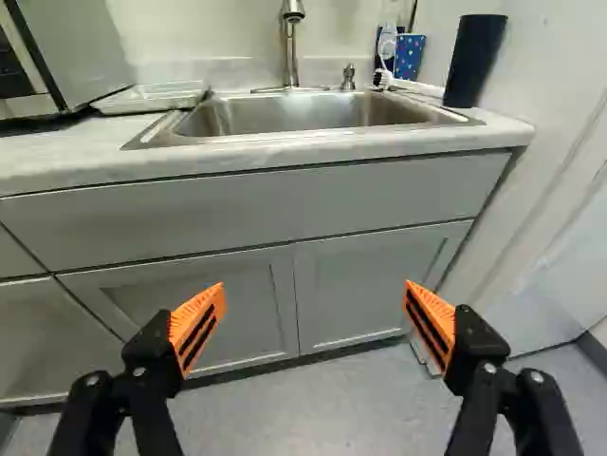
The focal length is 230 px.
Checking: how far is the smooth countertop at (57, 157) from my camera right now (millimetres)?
~323 millimeters
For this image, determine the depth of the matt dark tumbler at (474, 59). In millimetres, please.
~469 millimeters
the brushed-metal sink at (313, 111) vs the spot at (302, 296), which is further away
The brushed-metal sink at (313, 111)
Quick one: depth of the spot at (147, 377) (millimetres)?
~100 millimeters
